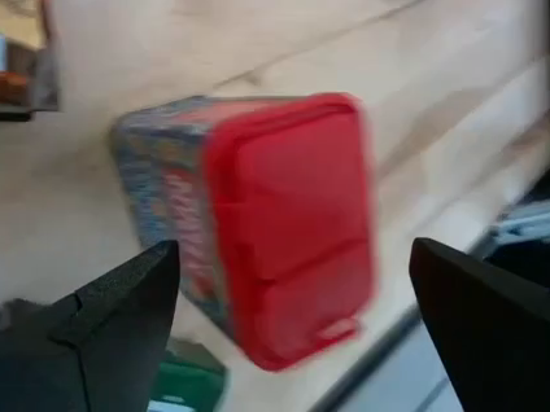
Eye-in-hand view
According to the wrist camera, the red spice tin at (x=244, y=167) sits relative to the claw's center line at 2.7 centimeters up.
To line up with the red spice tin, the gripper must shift left.
